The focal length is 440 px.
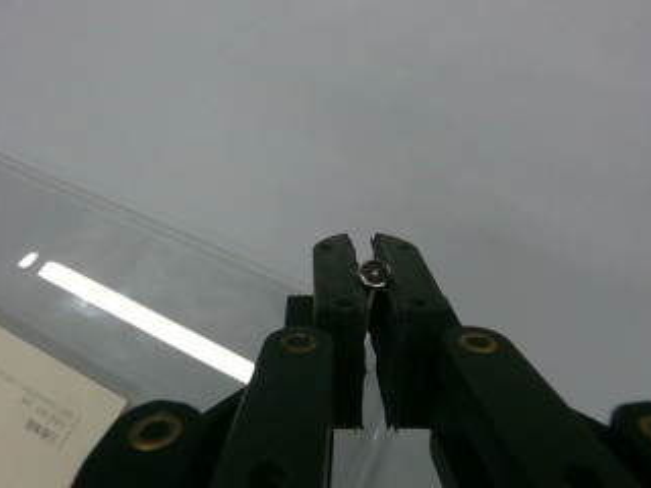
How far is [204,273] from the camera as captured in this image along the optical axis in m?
0.150

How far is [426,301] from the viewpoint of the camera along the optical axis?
7.9 centimetres

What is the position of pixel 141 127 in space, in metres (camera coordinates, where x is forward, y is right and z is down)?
(0.173, -0.073, -0.046)

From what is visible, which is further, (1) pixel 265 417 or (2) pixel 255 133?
(2) pixel 255 133

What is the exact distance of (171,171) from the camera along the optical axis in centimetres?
16.5

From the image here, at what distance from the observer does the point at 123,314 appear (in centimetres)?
14.6

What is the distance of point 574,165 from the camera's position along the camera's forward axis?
0.162 metres

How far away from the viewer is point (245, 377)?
0.450 ft

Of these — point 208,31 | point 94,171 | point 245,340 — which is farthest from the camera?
point 208,31

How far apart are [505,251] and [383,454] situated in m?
0.079

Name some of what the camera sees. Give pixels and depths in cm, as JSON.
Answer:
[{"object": "matching stud", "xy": [375, 271], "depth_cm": 8.9}]

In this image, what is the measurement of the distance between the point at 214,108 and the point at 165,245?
59mm

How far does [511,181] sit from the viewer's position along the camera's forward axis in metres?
0.160

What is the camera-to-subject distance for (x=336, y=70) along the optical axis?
182 millimetres

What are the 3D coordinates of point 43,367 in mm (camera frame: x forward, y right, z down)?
(140, -90, 40)

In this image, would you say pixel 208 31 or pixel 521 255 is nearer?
pixel 521 255

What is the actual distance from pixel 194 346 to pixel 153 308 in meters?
0.020

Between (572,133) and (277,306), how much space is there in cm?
12.8
